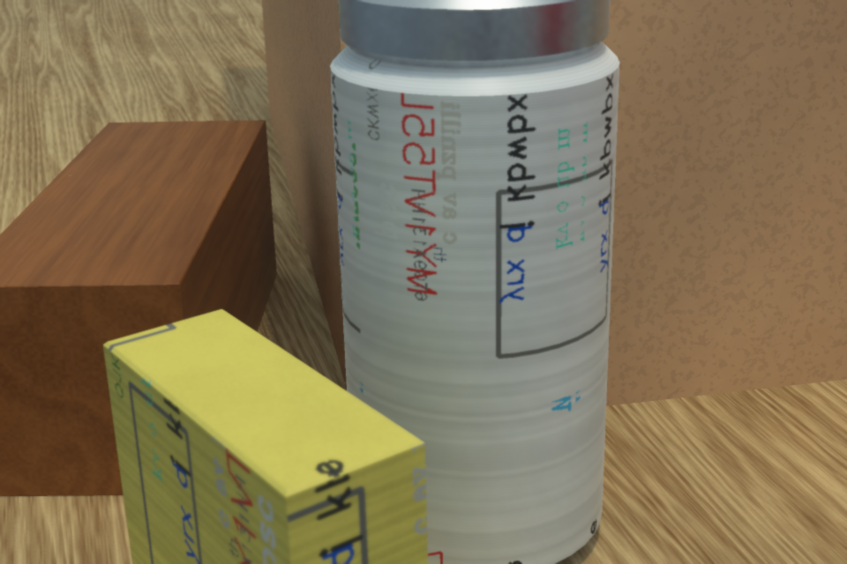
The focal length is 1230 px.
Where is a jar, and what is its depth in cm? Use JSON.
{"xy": [482, 256], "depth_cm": 27.8}
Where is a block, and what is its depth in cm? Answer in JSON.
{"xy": [119, 275], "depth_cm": 34.2}
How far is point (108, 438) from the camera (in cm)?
35.5
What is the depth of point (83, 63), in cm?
92.2
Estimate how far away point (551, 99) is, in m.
0.268
